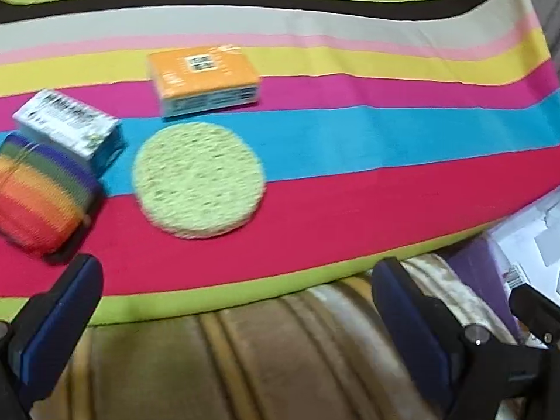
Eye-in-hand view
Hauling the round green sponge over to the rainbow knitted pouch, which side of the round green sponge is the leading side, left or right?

left

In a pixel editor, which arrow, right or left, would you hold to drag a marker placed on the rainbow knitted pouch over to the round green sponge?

right

